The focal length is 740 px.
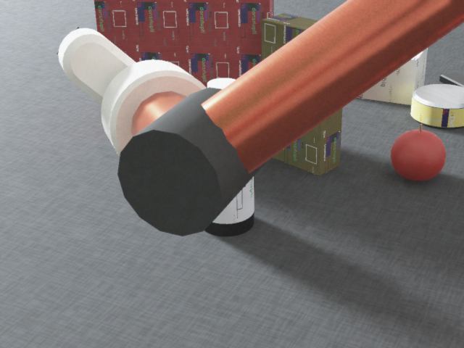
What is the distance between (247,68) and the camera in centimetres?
88.3

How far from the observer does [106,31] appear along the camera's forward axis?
2.907 ft

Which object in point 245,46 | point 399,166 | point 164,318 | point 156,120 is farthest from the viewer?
point 245,46

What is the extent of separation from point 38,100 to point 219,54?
0.345 metres

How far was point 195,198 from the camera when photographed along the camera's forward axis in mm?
346

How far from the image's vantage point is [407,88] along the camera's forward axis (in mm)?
1030

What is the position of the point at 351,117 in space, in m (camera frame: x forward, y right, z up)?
(1.004, 0.164, 0.077)

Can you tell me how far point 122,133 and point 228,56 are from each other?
1.532 feet

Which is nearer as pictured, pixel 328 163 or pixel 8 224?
pixel 8 224

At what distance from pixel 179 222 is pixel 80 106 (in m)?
0.741

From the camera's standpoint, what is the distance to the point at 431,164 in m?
0.802

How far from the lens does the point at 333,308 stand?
0.629 m

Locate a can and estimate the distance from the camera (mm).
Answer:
[438, 106], 948 mm

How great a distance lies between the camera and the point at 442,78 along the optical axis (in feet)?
3.654

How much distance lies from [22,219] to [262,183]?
26.5 centimetres

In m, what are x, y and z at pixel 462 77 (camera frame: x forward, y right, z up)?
(1.104, 0.346, 0.145)

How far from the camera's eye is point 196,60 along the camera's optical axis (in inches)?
34.92
